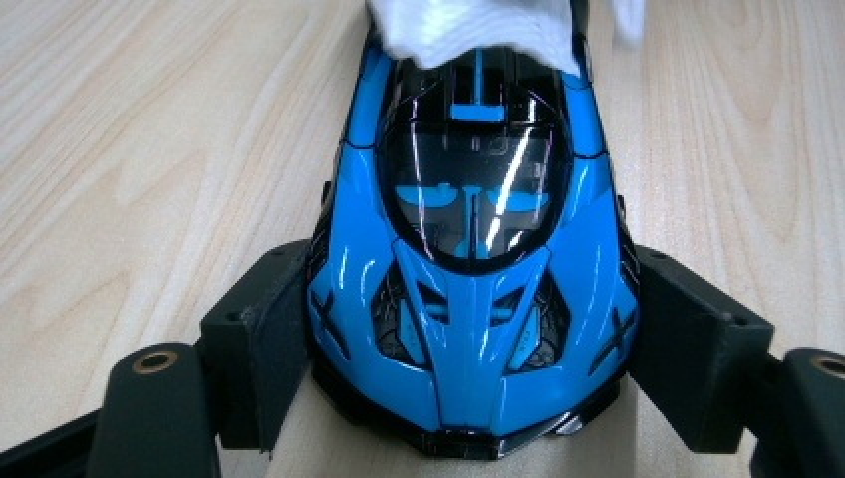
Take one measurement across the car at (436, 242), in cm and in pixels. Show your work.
True span ≈ 6.1 cm
Endpoints: (311, 242), (632, 242)
Span in pixels = 632 − 311 = 321 px
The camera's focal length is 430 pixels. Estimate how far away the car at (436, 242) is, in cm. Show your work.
Distance from the camera = focal length × true span / span in pixels = 430 × 6.1 / 321 = 8.2 cm
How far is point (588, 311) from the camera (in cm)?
7.3
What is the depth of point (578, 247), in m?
0.077
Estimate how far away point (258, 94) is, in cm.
14.4
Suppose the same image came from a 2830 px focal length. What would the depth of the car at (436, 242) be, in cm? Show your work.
Distance from the camera = focal length × true span / span in pixels = 2830 × 6.1 / 321 = 53.8 cm
